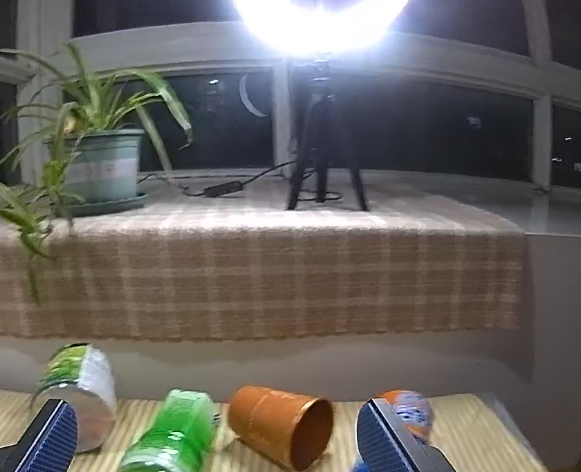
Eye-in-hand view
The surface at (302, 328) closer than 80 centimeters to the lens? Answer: yes
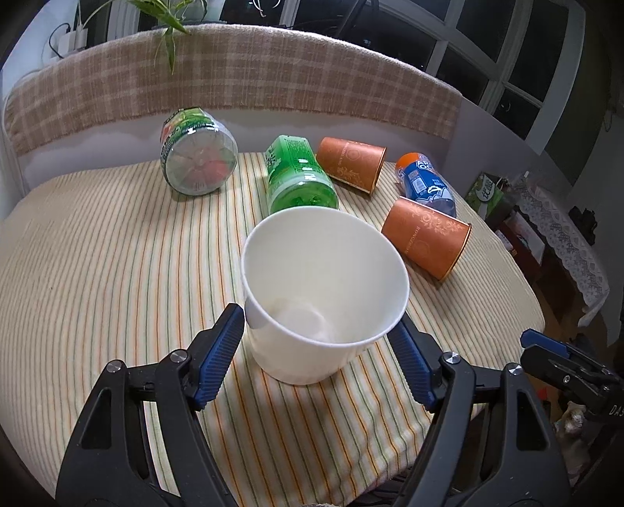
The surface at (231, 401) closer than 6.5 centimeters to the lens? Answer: no
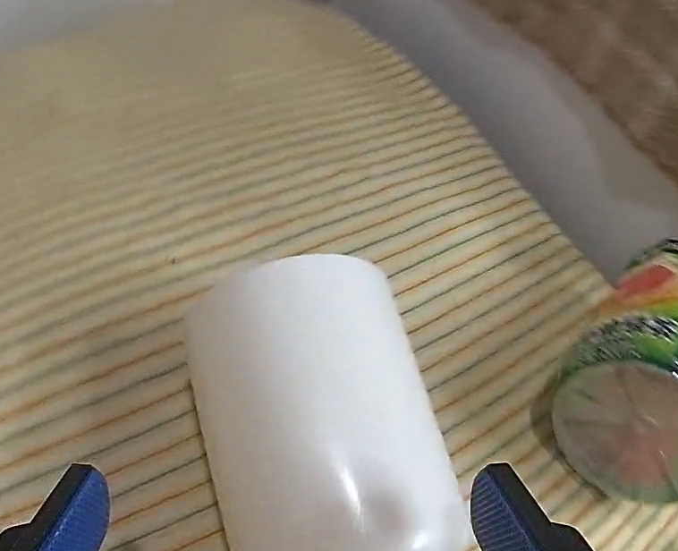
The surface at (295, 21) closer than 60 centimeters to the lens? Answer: yes
